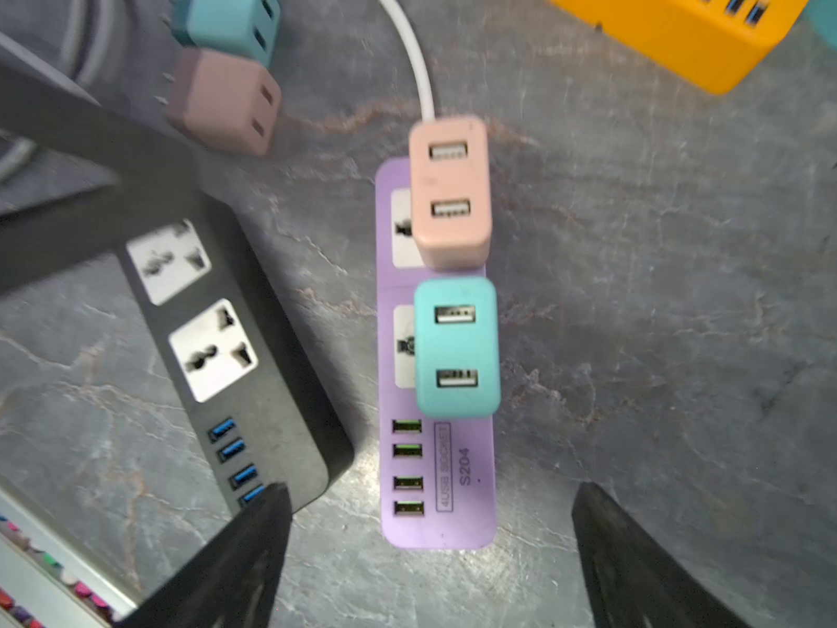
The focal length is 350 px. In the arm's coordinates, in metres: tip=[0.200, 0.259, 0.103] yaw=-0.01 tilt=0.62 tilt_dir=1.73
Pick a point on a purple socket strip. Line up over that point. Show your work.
Purple socket strip: at (439, 490)
Spot straight below the gripper: (442, 449)
Gap right in the picture ≈ -0.001 m
Gap up in the picture ≈ -0.015 m
Picture right, in the arm's axes = (cos(yaw), sin(yaw)) = (cos(-0.01), sin(-0.01)) = (1.000, -0.010)
Picture up, in the arm's axes = (-sin(yaw), cos(yaw)) = (0.010, 1.000)
Move = gap right × picture right + gap up × picture up = -0.001 × (1.000, -0.010) + (-0.015) × (0.010, 1.000) = (-0.001, -0.015) m
Goal = tip + move = (0.200, 0.259) + (-0.001, -0.015) = (0.199, 0.244) m
Length of the move = √((-0.001)² + (-0.015)²) = 0.015 m
Lined up before the move (within 0.02 m)? 0.015 < 0.02, so yes
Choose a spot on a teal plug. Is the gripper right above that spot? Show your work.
Teal plug: at (457, 349)
Spot straight below the gripper: (442, 449)
Gap right in the picture ≈ 0.010 m
Gap up in the picture ≈ 0.038 m
Picture right, in the arm's axes = (cos(yaw), sin(yaw)) = (cos(-0.01), sin(-0.01)) = (1.000, -0.010)
Picture up, in the arm's axes = (-sin(yaw), cos(yaw)) = (0.010, 1.000)
Move = gap right × picture right + gap up × picture up = 0.010 × (1.000, -0.010) + 0.038 × (0.010, 1.000) = (0.010, 0.038) m
Goal = tip + move = (0.200, 0.259) + (0.010, 0.038) = (0.210, 0.297) m
Length of the move = √(0.010² + 0.038²) = 0.039 m
Lined up (within 0.02 m)? 0.039 ≥ 0.02, so no
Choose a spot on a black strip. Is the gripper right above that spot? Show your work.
Black strip: at (227, 349)
Spot straight below the gripper: (442, 449)
Gap right in the picture ≈ -0.098 m
Gap up in the picture ≈ 0.040 m
Picture right, in the arm's axes = (cos(yaw), sin(yaw)) = (cos(-0.01), sin(-0.01)) = (1.000, -0.010)
Picture up, in the arm's axes = (-sin(yaw), cos(yaw)) = (0.010, 1.000)
Move = gap right × picture right + gap up × picture up = -0.098 × (1.000, -0.010) + 0.040 × (0.010, 1.000) = (-0.098, 0.041) m
Goal = tip + move = (0.200, 0.259) + (-0.098, 0.041) = (0.102, 0.300) m
Length of the move = √((-0.098)² + 0.041²) = 0.106 m
Lined up (within 0.02 m)? 0.106 ≥ 0.02, so no
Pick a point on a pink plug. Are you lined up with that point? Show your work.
Pink plug: at (450, 189)
Spot straight below the gripper: (442, 449)
Gap right in the picture ≈ 0.008 m
Gap up in the picture ≈ 0.085 m
Picture right, in the arm's axes = (cos(yaw), sin(yaw)) = (cos(-0.01), sin(-0.01)) = (1.000, -0.010)
Picture up, in the arm's axes = (-sin(yaw), cos(yaw)) = (0.010, 1.000)
Move = gap right × picture right + gap up × picture up = 0.008 × (1.000, -0.010) + 0.085 × (0.010, 1.000) = (0.009, 0.085) m
Goal = tip + move = (0.200, 0.259) + (0.009, 0.085) = (0.209, 0.344) m
Length of the move = √(0.009² + 0.085²) = 0.085 m
Lined up (within 0.02 m)? 0.085 ≥ 0.02, so no
